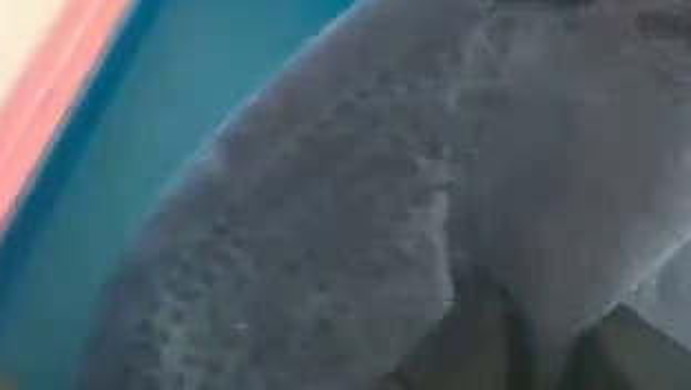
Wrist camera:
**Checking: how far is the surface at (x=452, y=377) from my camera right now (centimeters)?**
7.2 centimeters.

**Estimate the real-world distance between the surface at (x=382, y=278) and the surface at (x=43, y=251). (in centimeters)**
11.1 centimeters.

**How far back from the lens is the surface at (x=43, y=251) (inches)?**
7.3 inches.

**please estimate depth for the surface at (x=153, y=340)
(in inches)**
4.7 inches.

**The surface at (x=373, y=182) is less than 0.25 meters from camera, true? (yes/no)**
Yes.

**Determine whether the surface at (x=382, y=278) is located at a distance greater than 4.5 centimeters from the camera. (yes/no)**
Yes.

